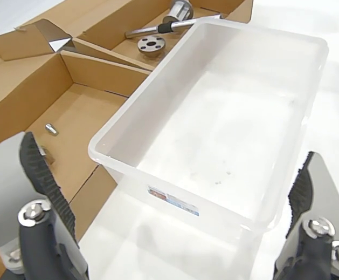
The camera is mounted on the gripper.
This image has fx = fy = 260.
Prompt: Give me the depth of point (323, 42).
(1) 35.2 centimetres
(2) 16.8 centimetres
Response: 1

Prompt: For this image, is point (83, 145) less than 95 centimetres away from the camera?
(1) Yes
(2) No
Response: 1

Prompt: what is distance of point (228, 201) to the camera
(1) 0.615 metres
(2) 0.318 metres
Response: 2

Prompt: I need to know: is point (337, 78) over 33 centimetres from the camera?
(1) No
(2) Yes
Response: 2

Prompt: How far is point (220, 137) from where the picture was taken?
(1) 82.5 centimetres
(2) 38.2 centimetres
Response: 2

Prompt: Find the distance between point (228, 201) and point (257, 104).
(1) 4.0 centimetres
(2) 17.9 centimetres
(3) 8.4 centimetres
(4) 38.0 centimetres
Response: 2

